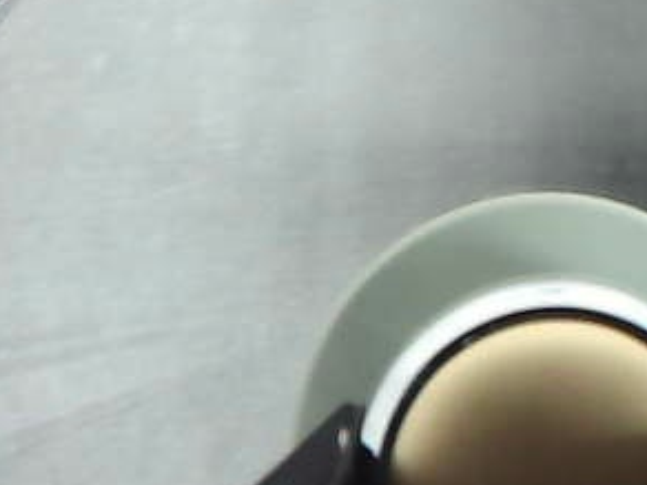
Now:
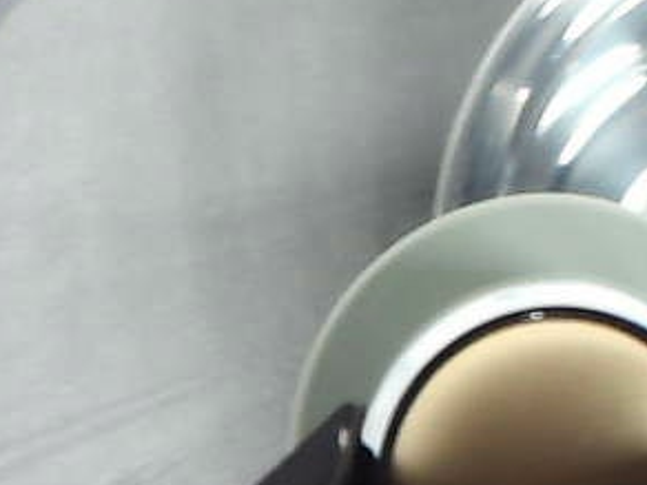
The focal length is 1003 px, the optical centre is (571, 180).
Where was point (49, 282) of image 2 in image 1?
[292, 197]
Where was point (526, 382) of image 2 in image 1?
moved
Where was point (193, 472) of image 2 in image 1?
hidden
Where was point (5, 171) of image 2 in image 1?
[267, 85]
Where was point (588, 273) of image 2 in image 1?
moved
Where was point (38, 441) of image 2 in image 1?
[261, 346]
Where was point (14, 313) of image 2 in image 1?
[256, 220]
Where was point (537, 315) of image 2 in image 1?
moved
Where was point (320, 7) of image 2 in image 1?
out of view
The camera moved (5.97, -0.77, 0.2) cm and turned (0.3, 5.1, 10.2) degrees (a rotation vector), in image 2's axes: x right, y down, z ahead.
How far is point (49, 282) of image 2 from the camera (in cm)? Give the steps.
Match in image 1: (292, 197)
Lens distortion: small
Corrected for the turn = (292, 197) rotated by (-0.3, -5.1, -10.2) degrees = (202, 261)
Parallax in x = 202 − 49 = 153 px
Pixels from centre = 202 − 571 = -369 px
Depth = (focal length × move right − pixels from centre × move ahead) / parallax = (1003 × 5.97 − (-369) × 0.2) / 153 = (5987.91 − (-73.8)) / 153 = 6061.71 / 153 = 39.6 cm
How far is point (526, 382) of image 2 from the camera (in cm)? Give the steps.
Match in image 1: it moved, so can't triangulate
Depth ≈ 9.2 cm
